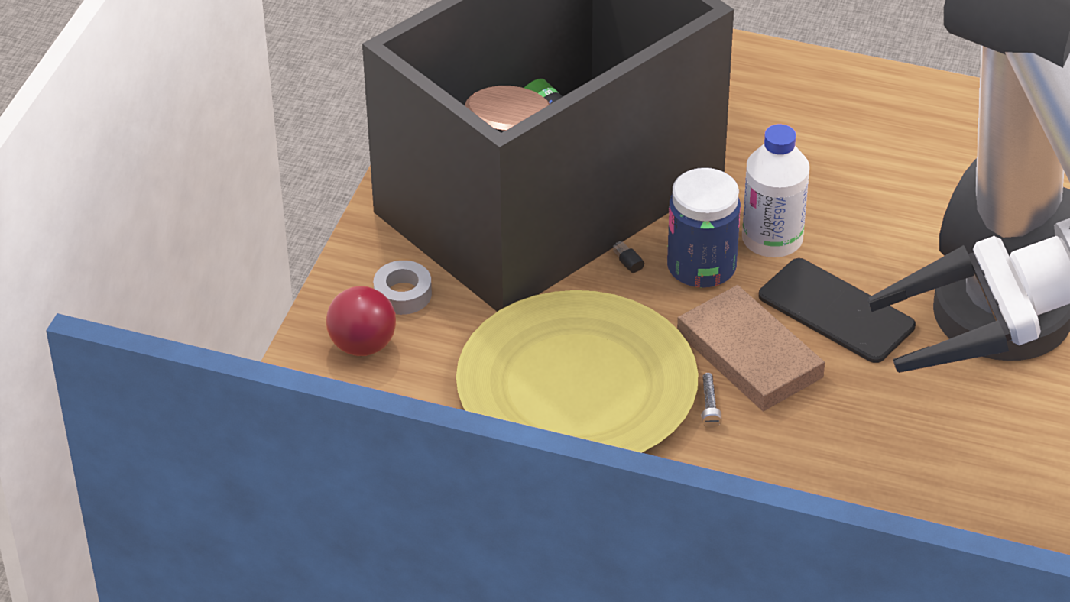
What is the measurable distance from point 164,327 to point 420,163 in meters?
0.59

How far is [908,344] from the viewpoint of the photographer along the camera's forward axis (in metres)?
2.55

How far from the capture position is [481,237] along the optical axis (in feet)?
8.30

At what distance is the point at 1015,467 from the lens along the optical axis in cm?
243.3

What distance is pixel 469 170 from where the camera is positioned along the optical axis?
8.155 feet

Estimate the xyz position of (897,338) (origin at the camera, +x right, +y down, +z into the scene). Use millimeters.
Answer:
(347, 36, 2539)

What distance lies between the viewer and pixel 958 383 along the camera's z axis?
2.51m

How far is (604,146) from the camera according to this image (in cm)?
253.6

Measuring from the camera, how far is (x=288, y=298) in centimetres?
343.1

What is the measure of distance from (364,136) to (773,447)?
1.57 meters

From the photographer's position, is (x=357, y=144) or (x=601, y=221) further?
(x=357, y=144)

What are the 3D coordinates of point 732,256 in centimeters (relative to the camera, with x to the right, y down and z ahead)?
(19.3, -4.4, 258.4)

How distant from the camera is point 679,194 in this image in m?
2.54

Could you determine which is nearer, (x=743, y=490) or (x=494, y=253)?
(x=743, y=490)

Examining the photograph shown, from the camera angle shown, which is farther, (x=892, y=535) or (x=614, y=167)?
(x=614, y=167)

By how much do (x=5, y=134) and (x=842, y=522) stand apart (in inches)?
39.36

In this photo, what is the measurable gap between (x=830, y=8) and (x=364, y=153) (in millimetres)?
782
